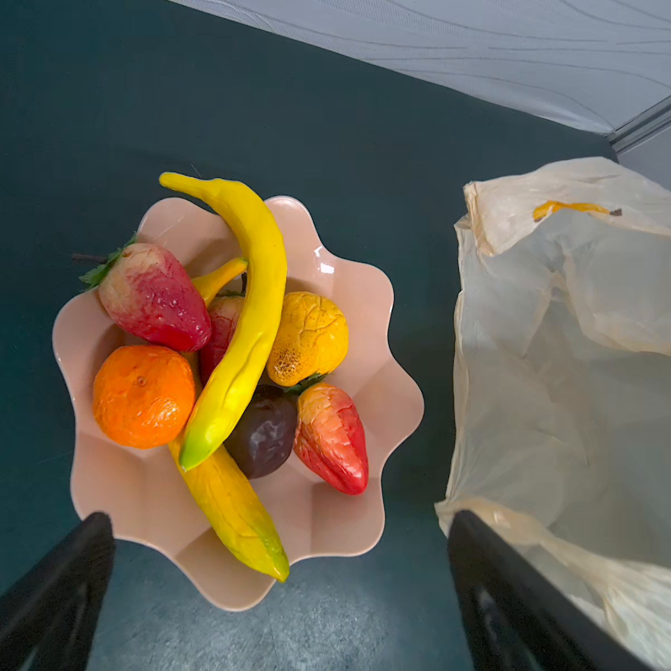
**Question:** Sorting by position in the frame with the lowest in the image listed first, which of the dark brown-purple fruit at <267, 429> or the red strawberry at <155, 303> comes first?
a: the red strawberry
b: the dark brown-purple fruit
**Answer:** b

**Question:** Which side of the dark brown-purple fruit at <267, 429> needs a block so the red strawberry at <155, 303> can't slide sideways into it, left or right, from the camera's view?
a: right
b: left
**Answer:** b

